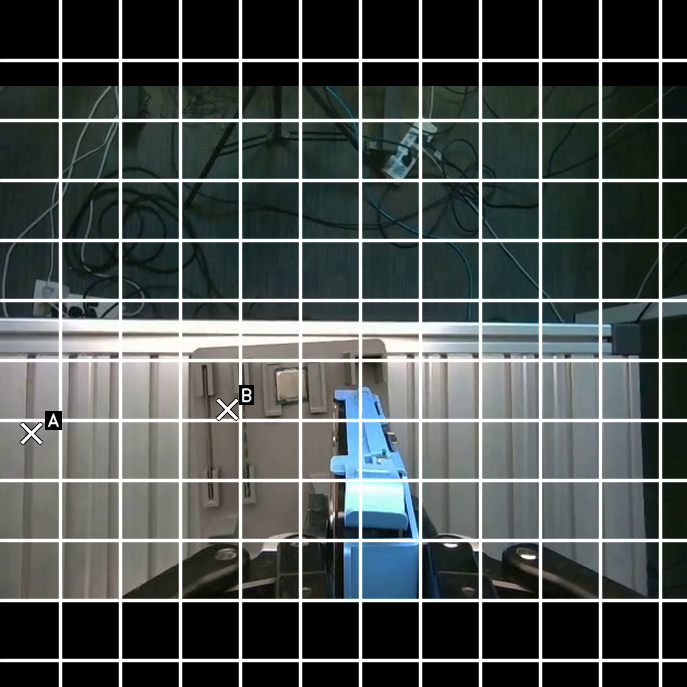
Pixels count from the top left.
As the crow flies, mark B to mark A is 19.9 centimeters.
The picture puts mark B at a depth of 44.1 centimeters.
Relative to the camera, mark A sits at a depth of 42.8 centimeters.
